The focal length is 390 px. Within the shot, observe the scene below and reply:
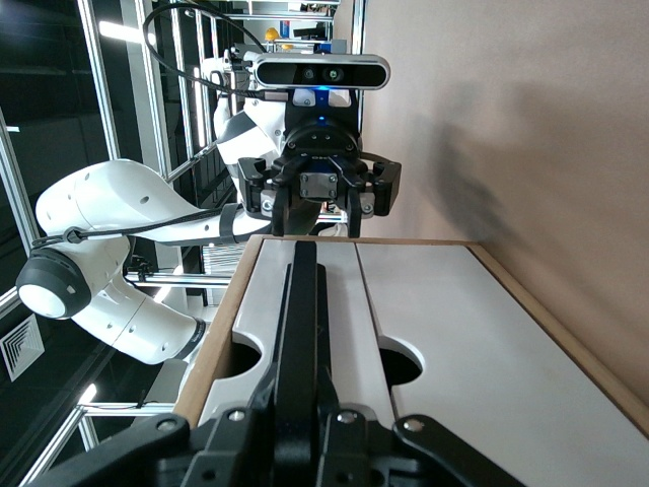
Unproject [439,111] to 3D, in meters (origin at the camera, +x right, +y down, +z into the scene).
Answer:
(0.137, -0.163, 0.476)

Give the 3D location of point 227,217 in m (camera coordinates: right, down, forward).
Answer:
(-0.127, -0.035, 0.500)

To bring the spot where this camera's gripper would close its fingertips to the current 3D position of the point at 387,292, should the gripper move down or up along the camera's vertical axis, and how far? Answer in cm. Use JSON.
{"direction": "up", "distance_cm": 2.9}

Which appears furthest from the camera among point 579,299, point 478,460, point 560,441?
point 579,299

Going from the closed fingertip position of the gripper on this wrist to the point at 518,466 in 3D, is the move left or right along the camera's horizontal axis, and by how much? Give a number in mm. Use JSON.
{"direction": "right", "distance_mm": 80}

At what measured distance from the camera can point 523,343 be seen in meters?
0.208

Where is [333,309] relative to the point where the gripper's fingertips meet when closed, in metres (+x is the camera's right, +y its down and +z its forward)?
(0.014, -0.022, 0.065)

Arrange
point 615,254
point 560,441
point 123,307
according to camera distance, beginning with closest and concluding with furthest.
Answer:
point 560,441
point 615,254
point 123,307

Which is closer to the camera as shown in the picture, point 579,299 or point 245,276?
point 579,299

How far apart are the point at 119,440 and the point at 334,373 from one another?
0.307 feet

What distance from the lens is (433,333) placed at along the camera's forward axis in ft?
0.703

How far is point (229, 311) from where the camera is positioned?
0.734ft

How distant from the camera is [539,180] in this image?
261mm

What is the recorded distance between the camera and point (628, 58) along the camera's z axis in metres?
0.188

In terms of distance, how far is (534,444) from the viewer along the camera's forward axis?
148mm

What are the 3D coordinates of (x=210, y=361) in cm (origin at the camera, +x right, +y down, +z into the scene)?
(-5.4, 5.4, 18.1)

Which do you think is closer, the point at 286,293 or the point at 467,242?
the point at 286,293

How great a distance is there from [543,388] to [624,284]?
65 mm

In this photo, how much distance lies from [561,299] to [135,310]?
0.561 meters

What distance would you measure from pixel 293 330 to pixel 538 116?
221 mm

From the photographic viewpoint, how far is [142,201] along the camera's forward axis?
471mm

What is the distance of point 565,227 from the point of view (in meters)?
0.233

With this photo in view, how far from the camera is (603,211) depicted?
0.660ft

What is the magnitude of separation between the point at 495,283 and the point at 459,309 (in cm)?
5.5

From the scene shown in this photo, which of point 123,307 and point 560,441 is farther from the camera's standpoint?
point 123,307

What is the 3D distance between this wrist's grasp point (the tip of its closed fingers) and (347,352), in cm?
3.6

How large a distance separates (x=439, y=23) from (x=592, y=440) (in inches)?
18.86
